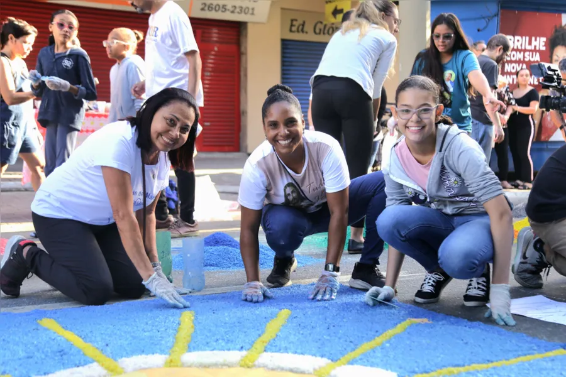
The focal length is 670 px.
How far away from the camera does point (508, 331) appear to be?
2.48m

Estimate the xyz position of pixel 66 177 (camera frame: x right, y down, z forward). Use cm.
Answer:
(-99, -5, 304)

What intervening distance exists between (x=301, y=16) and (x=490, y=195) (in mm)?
10910

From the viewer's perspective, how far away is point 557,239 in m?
3.04

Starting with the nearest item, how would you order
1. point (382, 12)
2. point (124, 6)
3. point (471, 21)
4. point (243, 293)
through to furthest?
point (243, 293) → point (382, 12) → point (471, 21) → point (124, 6)

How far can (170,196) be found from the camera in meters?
5.42

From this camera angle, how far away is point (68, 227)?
3.04m

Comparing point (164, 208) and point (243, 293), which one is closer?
point (243, 293)

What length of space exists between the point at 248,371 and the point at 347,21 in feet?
8.72

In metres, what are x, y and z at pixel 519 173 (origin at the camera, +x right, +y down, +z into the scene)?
(2.86, -0.18, 8.09)

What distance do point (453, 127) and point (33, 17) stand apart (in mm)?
9129

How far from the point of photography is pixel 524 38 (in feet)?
27.1

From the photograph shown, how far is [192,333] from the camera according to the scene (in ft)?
7.86

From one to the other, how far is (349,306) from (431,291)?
1.33 feet

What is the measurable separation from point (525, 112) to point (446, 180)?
5631mm

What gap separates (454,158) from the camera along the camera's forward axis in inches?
106

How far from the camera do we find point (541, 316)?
2689 millimetres

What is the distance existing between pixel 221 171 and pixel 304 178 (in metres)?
6.81

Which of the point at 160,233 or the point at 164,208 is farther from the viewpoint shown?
the point at 164,208

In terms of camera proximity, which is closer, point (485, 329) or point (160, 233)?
point (485, 329)

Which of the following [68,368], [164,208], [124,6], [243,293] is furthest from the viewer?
[124,6]

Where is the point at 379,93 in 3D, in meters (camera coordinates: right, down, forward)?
(0.60, -0.59, 4.16)

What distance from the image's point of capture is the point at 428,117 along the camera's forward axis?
8.90ft
